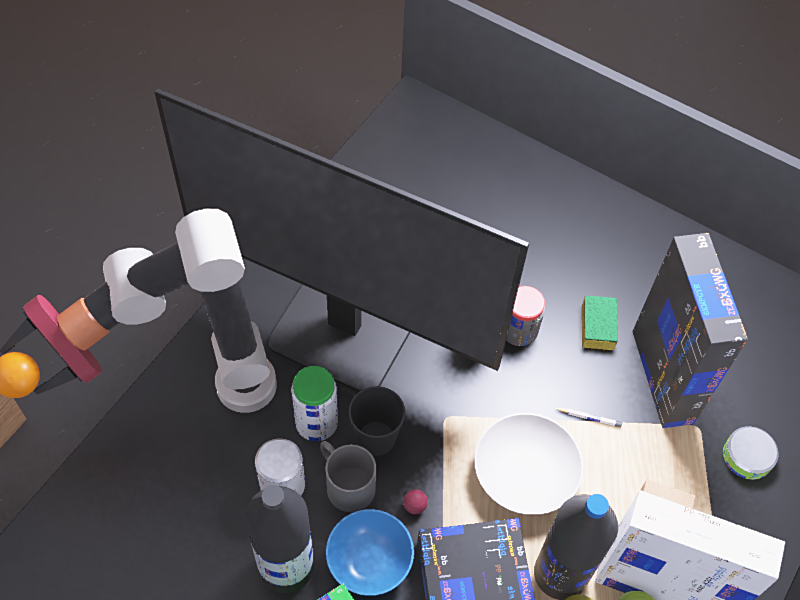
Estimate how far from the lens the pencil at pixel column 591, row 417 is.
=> I'd estimate 186 cm.
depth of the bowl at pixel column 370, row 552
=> 173 cm.
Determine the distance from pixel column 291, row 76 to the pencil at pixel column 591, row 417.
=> Just about 171 cm.
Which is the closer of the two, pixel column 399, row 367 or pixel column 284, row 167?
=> Pixel column 284, row 167 is closer to the camera.
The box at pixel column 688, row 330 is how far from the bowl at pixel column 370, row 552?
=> Looks like 61 cm.
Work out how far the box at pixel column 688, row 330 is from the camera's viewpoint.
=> Estimated at 168 cm.
